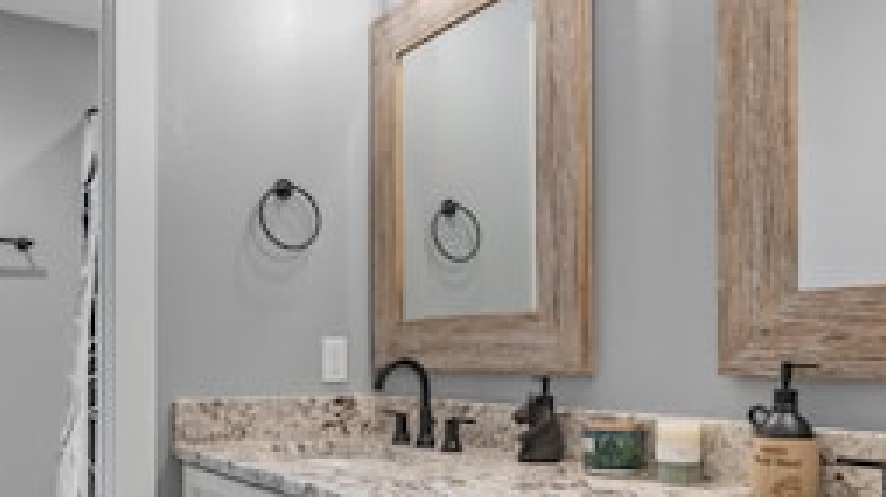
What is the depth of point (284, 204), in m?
2.174
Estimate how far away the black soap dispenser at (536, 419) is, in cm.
168.6
